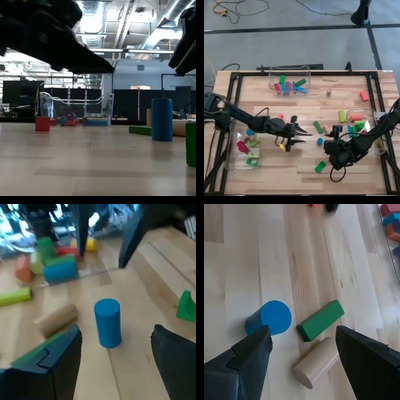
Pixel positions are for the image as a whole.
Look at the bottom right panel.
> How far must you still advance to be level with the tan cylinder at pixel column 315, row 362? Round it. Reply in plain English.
The remaining forward travel before the fingers are even with the tan cylinder at pixel column 315, row 362 is 0.07 m.
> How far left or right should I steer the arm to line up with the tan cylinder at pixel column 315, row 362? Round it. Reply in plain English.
To line the gripper up with the tan cylinder at pixel column 315, row 362, it needs to move 0.02 m to the right.
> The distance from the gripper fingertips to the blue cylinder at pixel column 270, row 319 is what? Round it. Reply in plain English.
Distance from the claw tips to the blue cylinder at pixel column 270, row 319 is estimated at 0.05 m.
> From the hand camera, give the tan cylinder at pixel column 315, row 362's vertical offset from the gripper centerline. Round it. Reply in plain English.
The vertical component of the tan cylinder at pixel column 315, row 362's offset from the gripper axis, in the wrist image, is 0.08 m down.
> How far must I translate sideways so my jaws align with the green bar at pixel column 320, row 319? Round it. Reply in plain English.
The lateral shift required before the jaws line up with the green bar at pixel column 320, row 319 is 0.03 m to the right.
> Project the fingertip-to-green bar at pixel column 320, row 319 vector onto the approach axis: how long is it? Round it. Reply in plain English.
Only counting the approach direction, the green bar at pixel column 320, row 319 is forward of the fingertip plane by 0.11 m.
